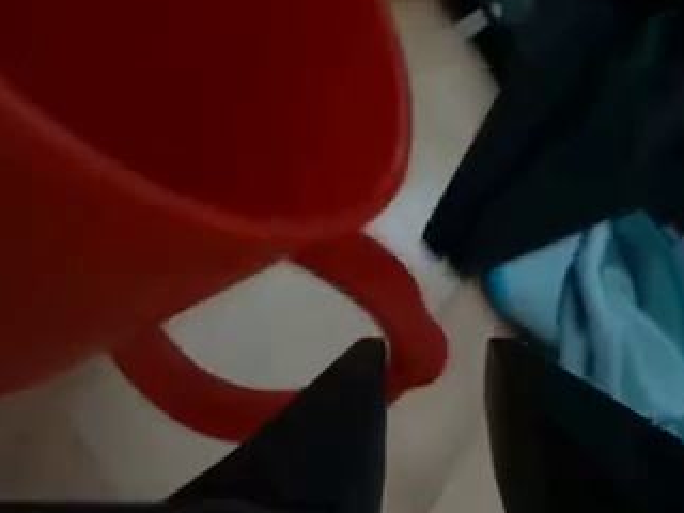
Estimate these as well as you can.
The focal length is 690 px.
- If the red cup @ (48, 80) rolls and bumps the handle @ (225, 409), does the handle @ (225, 409) get pushed right or left as the camera sees it?
- Right
- If the arm must stay on the far side of the red cup @ (48, 80) from the handle @ (225, 409), which side of the red cup @ (48, 80) should it be on, right or left?
- Left
- If a loop walks image rows from top to bottom, which of the red cup @ (48, 80) or the handle @ (225, 409) does it hit last?
- The handle
- Treating the image as a 2D array with row 0 at the bottom, is the handle @ (225, 409) in a lower-numbered row than the red cup @ (48, 80)?
- Yes
